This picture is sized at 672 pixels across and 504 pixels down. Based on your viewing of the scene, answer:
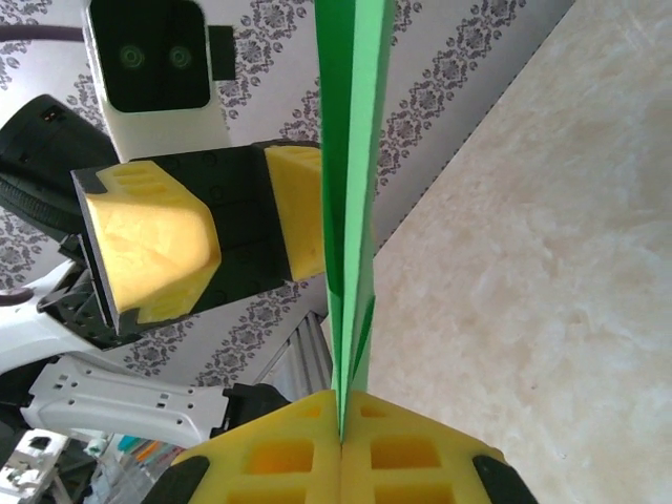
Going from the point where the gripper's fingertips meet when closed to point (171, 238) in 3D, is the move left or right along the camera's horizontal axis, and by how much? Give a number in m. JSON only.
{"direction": "left", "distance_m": 0.043}

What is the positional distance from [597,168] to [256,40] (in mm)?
484

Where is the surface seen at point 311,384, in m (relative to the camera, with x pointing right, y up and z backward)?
(-0.039, -0.199, -0.641)

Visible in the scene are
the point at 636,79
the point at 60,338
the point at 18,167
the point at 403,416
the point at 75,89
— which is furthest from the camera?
the point at 75,89

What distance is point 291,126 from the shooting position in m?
0.657

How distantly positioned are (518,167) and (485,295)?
18.1 cm

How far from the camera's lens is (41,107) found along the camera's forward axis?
211mm

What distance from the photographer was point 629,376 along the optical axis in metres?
0.290

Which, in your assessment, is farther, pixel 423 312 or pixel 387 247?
pixel 387 247

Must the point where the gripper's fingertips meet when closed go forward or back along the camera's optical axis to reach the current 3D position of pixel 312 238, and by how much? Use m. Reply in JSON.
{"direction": "forward", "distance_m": 0.066}

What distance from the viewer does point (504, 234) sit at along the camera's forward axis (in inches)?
18.53

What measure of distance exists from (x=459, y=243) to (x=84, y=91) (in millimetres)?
564

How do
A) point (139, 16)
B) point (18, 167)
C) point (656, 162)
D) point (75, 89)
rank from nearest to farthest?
point (139, 16), point (18, 167), point (656, 162), point (75, 89)

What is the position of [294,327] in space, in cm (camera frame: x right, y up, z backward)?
(-8.0, -13.6, -79.6)

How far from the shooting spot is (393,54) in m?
0.650

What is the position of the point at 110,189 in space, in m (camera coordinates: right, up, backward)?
(-0.065, 0.019, -0.118)

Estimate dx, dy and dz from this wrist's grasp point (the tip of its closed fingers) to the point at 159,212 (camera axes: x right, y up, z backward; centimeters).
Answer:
(-4.6, 4.7, -1.3)

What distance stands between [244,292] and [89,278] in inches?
5.99

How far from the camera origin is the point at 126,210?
0.352 ft

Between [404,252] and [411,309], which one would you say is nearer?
[411,309]

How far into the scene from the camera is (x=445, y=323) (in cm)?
47.1

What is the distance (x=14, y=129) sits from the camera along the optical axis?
201mm

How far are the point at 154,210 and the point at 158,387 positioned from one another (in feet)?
1.295

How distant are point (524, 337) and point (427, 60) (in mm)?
485

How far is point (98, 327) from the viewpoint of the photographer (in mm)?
278

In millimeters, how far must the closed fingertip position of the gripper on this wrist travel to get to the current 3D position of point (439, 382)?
368

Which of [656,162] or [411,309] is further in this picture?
[411,309]
